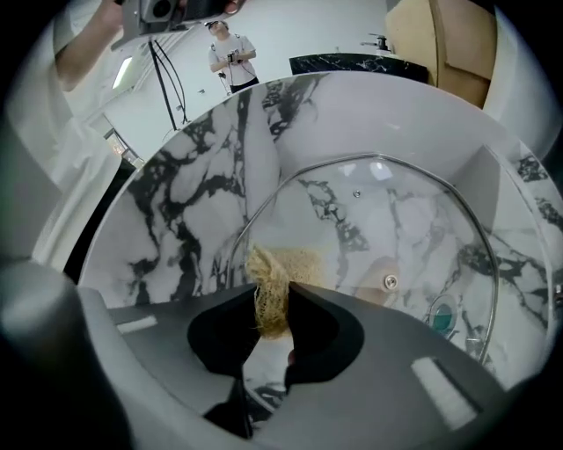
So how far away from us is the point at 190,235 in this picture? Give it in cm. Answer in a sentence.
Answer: From the viewpoint of this photo, the point at 190,235 is 8.3 centimeters away.
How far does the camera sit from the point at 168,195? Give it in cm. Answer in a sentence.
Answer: The range from the camera to the point at 168,195 is 6.5 centimeters.
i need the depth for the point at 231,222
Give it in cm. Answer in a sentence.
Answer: The depth of the point at 231,222 is 12.5 centimeters.
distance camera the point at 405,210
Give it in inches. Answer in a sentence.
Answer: Along the camera's viewing axis, the point at 405,210 is 6.6 inches out.
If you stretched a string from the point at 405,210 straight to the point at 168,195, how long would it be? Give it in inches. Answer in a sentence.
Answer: The Euclidean distance from the point at 405,210 to the point at 168,195 measures 11.2 inches.
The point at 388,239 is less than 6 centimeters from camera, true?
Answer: nope
